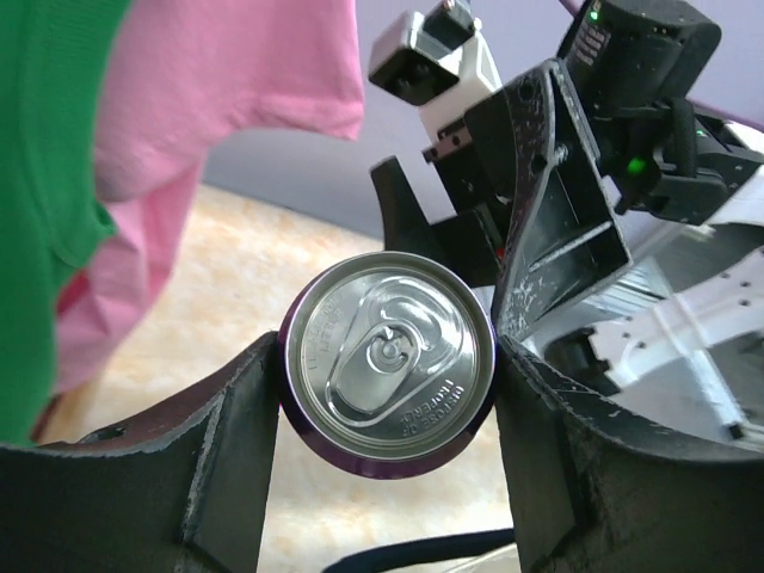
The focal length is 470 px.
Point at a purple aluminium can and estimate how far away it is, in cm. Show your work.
Pixel: (388, 340)
Endpoints: (387, 252), (387, 478)
Apparent span = 478 - 252 = 226 px
Physical span: about 5.9 cm
Depth = focal length * physical span / apparent span = 470 * 5.9 / 226 = 12.3 cm
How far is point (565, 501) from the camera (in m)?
0.083
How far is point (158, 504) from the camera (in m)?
0.065
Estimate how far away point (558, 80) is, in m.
0.199
